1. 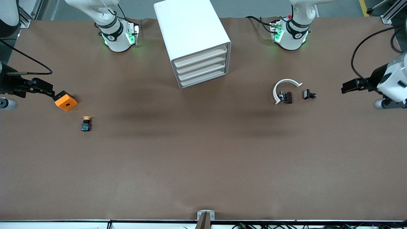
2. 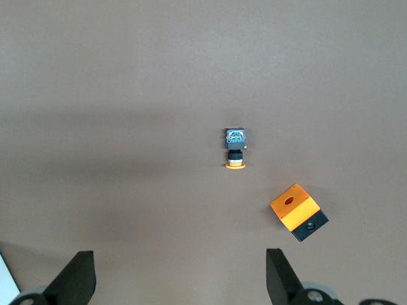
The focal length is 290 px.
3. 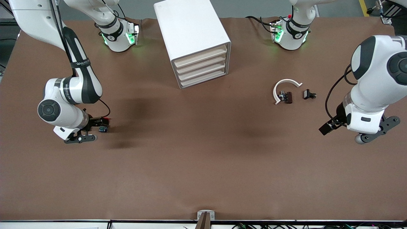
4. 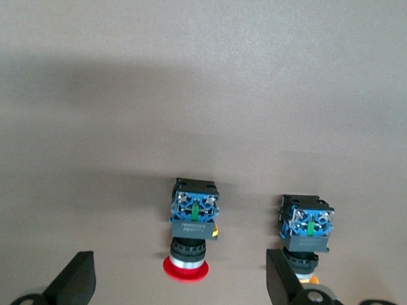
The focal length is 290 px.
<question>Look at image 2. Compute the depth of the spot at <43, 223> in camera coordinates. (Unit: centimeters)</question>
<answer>About 60.4 cm from the camera.</answer>
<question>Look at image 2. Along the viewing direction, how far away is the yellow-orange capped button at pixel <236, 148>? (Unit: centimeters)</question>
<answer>Estimated at 55.8 cm.</answer>
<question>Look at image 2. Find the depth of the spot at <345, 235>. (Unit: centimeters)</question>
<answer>The spot at <345, 235> sits about 64.7 cm away.</answer>
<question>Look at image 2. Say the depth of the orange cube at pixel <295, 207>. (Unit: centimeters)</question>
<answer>Maybe 54.9 cm.</answer>
